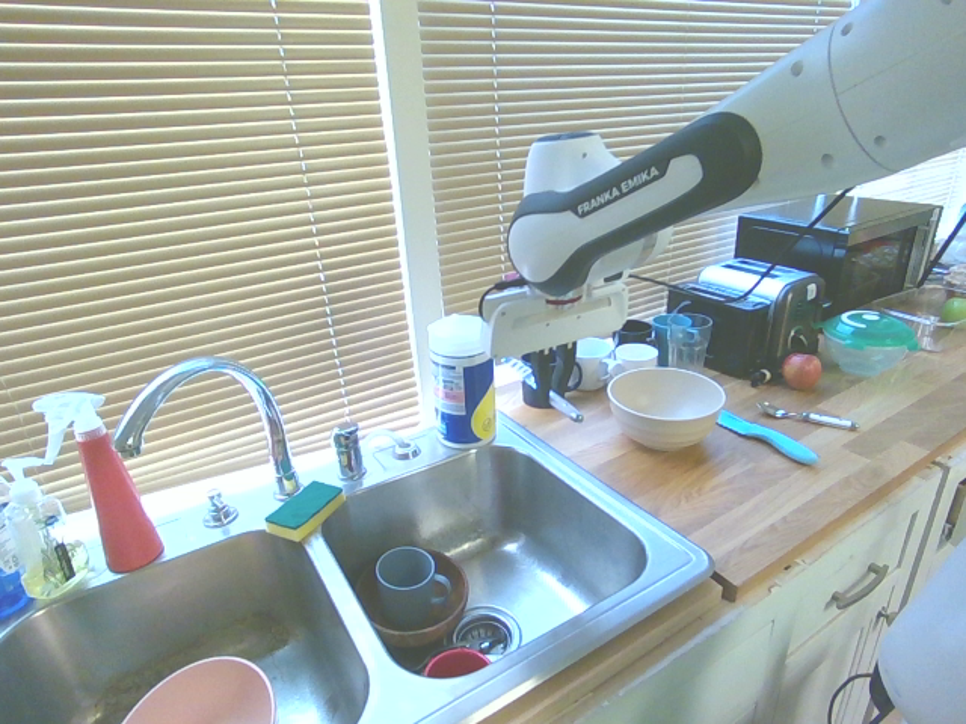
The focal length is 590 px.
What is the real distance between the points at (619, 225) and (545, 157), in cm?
17.9
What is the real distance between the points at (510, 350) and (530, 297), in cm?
7.0
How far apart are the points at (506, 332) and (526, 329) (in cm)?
2.7
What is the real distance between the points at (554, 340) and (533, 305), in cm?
6.3
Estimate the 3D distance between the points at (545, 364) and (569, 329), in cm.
5.6
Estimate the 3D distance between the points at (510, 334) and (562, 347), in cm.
8.9
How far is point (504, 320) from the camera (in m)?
0.702
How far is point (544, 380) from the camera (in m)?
0.790
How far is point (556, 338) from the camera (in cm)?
74.7
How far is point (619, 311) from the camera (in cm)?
76.8
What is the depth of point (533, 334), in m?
0.729
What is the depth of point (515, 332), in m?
0.717
